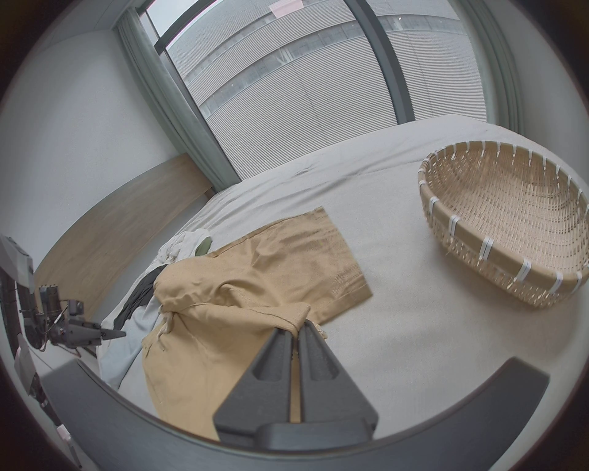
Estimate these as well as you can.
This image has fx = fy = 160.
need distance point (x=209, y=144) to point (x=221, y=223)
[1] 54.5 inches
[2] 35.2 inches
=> [2]
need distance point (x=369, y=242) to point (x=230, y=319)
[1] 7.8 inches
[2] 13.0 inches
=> [1]
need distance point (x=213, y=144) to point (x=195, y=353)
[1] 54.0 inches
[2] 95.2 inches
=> [1]
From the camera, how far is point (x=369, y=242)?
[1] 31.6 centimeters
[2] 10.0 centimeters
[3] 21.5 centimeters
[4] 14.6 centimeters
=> [3]
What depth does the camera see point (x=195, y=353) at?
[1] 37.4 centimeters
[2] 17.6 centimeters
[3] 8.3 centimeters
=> [2]
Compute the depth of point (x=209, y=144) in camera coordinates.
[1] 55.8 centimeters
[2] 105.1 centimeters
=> [2]
